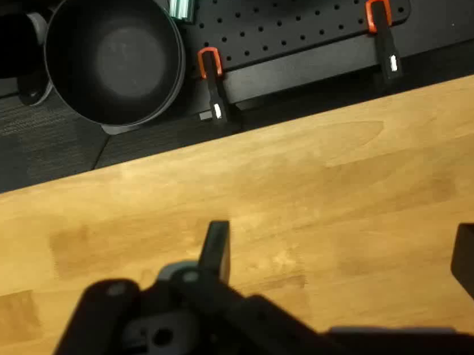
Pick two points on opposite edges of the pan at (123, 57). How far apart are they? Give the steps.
Actual size ≈ 17.7 cm
Opposite edges: (66, 103), (162, 7)
Apparent size = √((162 − 66)² + (103 − 7)²) = 136 px
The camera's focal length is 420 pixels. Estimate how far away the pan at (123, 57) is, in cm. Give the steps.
Distance = focal length × actual size / apparent size = 420 × 17.7 / 136 = 54.7 cm
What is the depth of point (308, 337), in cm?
8.5
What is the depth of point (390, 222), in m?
0.548
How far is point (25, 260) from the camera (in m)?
0.629
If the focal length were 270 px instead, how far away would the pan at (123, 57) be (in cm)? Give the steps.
Distance = focal length × actual size / apparent size = 270 × 17.7 / 136 = 35.1 cm
